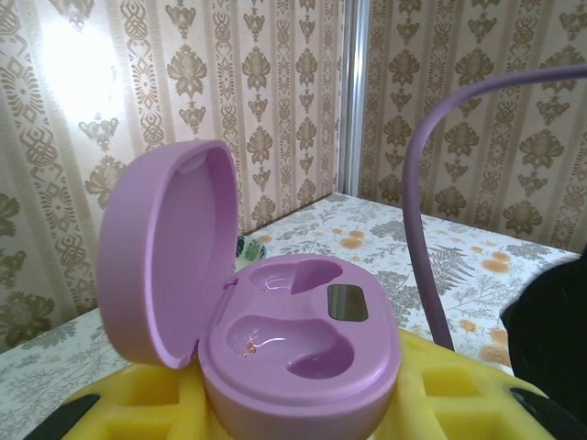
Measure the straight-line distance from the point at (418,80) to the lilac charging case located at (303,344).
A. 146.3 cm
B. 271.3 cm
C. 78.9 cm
C. 78.9 cm
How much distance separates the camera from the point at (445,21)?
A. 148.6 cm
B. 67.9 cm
B. 67.9 cm
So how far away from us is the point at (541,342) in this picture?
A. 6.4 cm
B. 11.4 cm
B. 11.4 cm
